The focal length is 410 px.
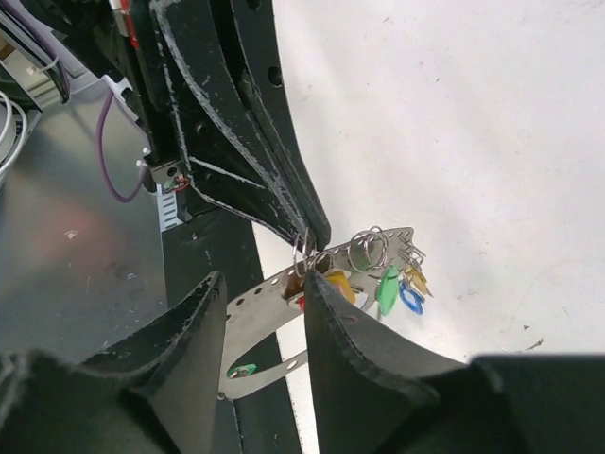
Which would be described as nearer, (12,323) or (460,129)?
(460,129)

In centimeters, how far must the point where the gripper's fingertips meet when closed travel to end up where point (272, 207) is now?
5.2

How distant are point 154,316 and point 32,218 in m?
0.305

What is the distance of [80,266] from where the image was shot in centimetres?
55.0

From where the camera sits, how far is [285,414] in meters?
0.406

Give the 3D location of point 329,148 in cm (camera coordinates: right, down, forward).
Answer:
(3.3, -9.9, 52.0)

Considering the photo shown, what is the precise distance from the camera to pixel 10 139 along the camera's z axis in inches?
25.36

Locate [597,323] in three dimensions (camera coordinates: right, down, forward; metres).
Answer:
(0.257, 0.084, 0.375)

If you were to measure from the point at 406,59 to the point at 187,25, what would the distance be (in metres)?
0.446

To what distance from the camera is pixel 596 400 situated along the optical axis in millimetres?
33

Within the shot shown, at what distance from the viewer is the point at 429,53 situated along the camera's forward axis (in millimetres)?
538

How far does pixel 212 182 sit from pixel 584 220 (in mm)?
374

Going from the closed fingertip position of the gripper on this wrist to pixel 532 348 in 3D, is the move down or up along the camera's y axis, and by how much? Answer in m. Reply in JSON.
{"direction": "down", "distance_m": 0.090}

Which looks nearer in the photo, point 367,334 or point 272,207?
point 367,334

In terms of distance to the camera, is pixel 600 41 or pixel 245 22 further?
pixel 600 41

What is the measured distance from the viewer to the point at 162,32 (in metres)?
0.163

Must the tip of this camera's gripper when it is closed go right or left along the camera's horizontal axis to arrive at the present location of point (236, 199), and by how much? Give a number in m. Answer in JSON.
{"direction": "left", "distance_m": 0.021}

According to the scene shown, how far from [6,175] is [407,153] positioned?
2.195 feet

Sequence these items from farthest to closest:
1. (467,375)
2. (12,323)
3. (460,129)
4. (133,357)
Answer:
(12,323), (460,129), (133,357), (467,375)

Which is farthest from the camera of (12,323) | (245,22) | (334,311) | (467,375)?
(12,323)

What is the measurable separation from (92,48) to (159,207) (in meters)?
0.311

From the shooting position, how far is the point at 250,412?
0.415 meters

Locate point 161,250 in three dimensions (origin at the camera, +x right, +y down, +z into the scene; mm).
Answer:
(-187, 31, 525)

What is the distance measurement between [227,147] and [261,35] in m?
0.053

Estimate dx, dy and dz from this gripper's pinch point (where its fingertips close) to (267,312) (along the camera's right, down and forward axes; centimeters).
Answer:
(-0.3, 2.1, 4.2)

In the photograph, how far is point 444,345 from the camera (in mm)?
397

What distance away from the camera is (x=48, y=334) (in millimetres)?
519
